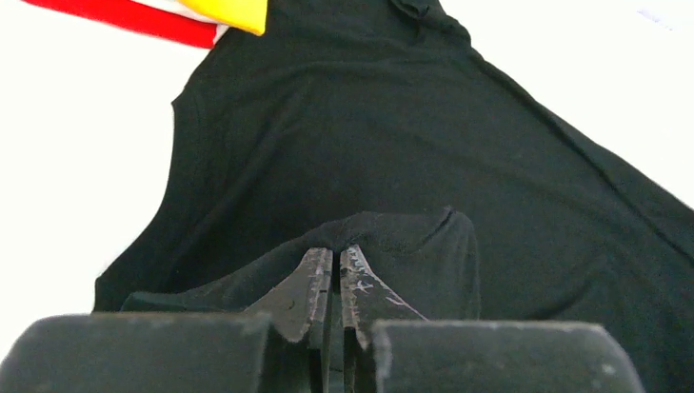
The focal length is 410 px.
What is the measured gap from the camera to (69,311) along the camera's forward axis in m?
0.272

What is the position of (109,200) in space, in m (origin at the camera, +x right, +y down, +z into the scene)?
(-0.174, 0.003, 0.296)

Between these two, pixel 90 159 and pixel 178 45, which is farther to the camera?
pixel 178 45

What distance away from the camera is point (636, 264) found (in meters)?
0.486

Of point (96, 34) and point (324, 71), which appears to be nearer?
point (96, 34)

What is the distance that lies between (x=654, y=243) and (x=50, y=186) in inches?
24.98

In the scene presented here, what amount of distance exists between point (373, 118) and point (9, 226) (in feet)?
0.985

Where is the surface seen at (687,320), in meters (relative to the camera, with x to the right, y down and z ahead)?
(0.413, 0.150, 0.496)

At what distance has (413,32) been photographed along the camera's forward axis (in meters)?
0.438

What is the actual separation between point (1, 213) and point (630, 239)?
61.8cm

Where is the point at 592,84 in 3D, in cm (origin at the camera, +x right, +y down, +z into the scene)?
(32.2, -14.7, 53.6)

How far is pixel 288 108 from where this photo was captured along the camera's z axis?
364 mm

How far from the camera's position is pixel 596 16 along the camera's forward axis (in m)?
0.575

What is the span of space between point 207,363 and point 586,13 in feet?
2.275

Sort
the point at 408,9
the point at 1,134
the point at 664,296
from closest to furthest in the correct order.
the point at 1,134
the point at 408,9
the point at 664,296

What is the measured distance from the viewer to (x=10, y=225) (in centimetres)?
27.1

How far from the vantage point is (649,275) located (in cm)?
49.0

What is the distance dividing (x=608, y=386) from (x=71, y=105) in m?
0.363

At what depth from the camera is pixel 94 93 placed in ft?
1.015

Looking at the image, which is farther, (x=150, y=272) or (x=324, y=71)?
(x=324, y=71)

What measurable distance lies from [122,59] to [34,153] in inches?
3.84

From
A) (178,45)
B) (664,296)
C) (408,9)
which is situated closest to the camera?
(178,45)

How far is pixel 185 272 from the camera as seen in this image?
303mm
